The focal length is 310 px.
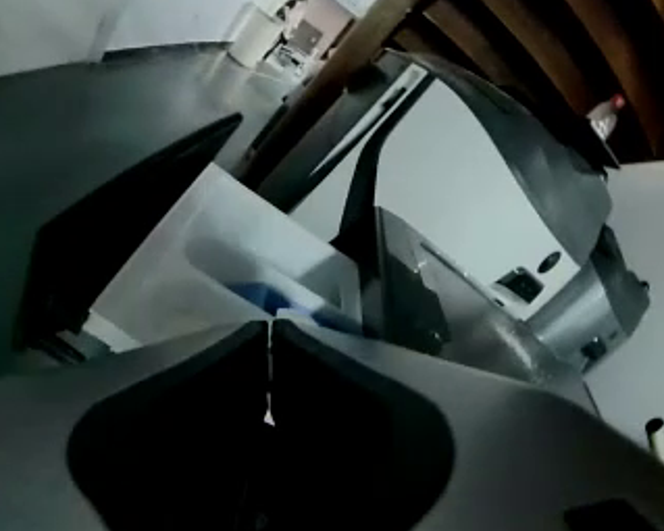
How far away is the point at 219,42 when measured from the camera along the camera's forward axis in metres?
3.10

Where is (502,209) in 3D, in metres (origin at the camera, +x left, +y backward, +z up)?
(-0.257, -0.454, 0.072)

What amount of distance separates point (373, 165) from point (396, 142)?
0.06 meters

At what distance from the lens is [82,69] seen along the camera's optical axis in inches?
44.73

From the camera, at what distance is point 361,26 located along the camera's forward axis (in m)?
1.16

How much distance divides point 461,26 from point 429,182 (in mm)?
1194

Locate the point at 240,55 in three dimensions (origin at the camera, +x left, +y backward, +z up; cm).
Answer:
(116.6, -339.7, 275.4)

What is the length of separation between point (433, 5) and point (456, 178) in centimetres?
116.8

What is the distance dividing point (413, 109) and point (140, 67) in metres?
2.06

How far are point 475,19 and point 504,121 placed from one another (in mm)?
1131

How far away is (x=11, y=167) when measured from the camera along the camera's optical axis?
2.115 ft

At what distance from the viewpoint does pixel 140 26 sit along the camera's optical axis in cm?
140.5

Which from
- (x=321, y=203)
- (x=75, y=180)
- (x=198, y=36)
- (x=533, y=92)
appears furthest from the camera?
(x=198, y=36)

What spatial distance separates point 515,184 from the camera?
434mm

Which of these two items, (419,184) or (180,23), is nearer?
(419,184)

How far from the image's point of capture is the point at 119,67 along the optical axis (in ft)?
4.62

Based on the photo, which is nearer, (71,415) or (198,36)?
(71,415)

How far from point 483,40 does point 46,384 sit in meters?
1.71

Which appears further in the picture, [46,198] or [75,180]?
[75,180]

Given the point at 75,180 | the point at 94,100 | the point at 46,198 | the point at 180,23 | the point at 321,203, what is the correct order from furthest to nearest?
the point at 180,23 → the point at 94,100 → the point at 75,180 → the point at 46,198 → the point at 321,203

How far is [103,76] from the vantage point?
1246mm

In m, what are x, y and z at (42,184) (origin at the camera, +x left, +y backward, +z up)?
(0.912, -0.723, 0.200)

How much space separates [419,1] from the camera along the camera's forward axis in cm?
107.7
